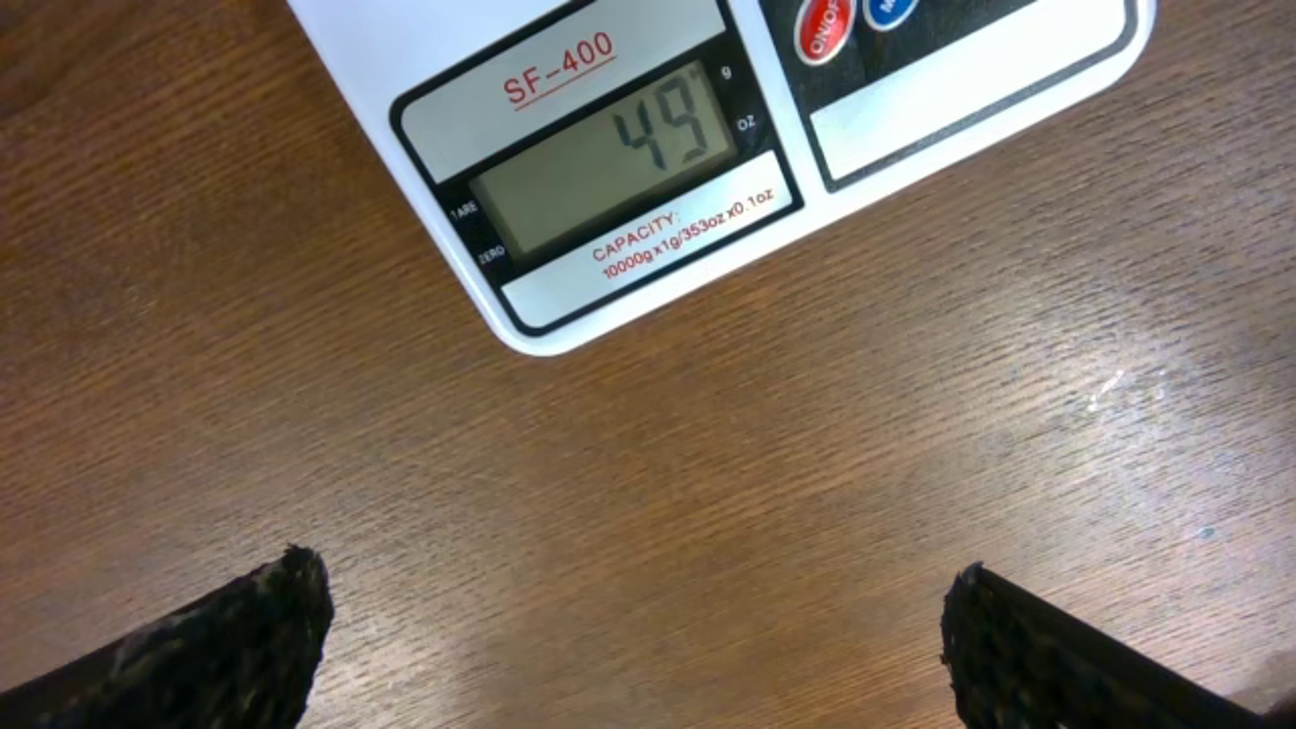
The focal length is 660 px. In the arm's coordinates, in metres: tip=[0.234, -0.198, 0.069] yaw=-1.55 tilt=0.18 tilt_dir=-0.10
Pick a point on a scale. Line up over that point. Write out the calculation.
Scale: at (622, 140)
Going straight down, the gripper lands at: (641, 411)
Gap right in the picture ≈ -0.005 m
Gap up in the picture ≈ 0.066 m
Picture right, in the arm's axes = (cos(yaw), sin(yaw)) = (cos(-1.55), sin(-1.55)) = (0.021, -1.000)
Picture up, in the arm's axes = (-sin(yaw), cos(yaw)) = (1.000, 0.021)
Move = gap right × picture right + gap up × picture up = -0.005 × (0.021, -1.000) + 0.066 × (1.000, 0.021) = (0.066, 0.006) m
New position = tip + move = (0.234, -0.198) + (0.066, 0.006) = (0.300, -0.192) m
Length of the move = √(0.066² + 0.006²) = 0.066 m
Already lined up (within 0.02 m)? 0.066 ≥ 0.02, so no
